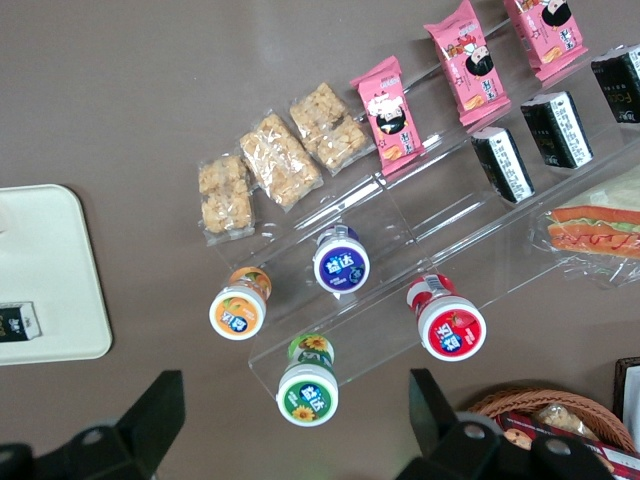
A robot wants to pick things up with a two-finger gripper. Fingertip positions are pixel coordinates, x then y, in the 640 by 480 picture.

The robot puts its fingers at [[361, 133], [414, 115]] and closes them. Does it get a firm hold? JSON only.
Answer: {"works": true}

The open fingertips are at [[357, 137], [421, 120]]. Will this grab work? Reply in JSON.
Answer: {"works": true}

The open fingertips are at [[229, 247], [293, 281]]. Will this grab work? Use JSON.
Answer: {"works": false, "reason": "misses"}

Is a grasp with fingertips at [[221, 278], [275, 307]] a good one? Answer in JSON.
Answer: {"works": true}

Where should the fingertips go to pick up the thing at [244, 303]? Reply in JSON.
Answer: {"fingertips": [[211, 288], [273, 319]]}

